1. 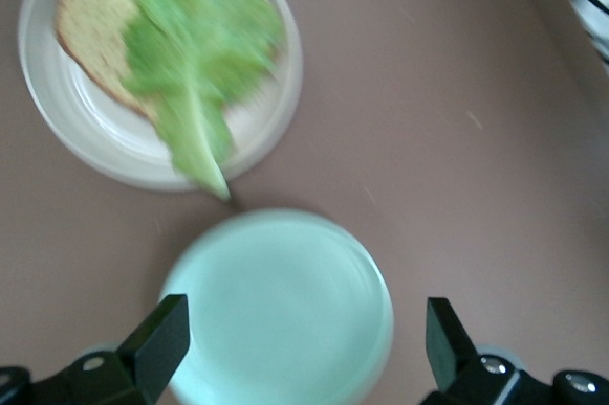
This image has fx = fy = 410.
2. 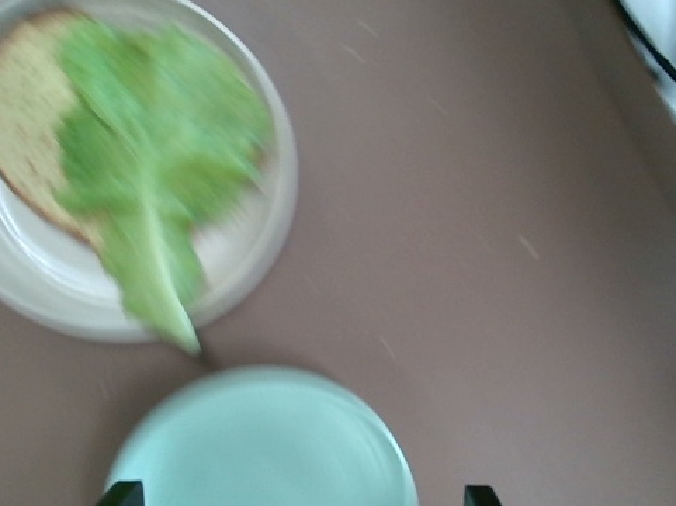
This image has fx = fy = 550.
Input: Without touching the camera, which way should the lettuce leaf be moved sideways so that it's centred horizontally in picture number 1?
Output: right
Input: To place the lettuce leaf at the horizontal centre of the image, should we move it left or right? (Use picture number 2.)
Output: right
